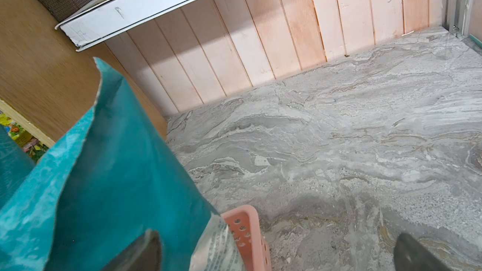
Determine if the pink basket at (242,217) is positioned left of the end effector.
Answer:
yes
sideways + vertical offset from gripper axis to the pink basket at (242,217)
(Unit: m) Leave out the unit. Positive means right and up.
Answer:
(-0.043, -0.161)
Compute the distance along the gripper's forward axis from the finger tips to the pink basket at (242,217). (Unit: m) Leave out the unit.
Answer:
0.150
